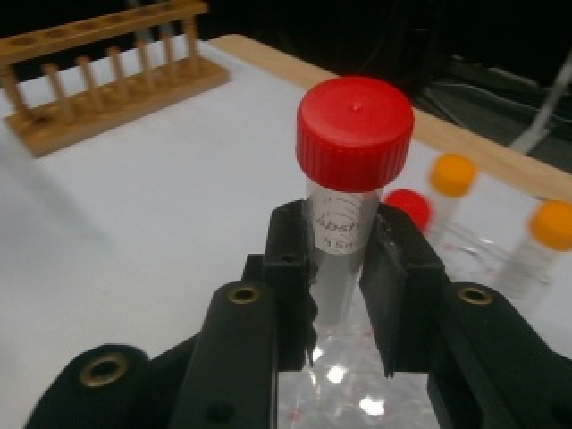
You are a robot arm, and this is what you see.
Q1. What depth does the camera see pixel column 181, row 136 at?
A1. ~40.3 cm

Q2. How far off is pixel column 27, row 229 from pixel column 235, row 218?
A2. ~16.2 cm

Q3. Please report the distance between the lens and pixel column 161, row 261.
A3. ~28.8 cm

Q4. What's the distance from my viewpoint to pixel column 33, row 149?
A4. ~36.7 cm

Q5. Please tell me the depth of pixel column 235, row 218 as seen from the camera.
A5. ~32.1 cm

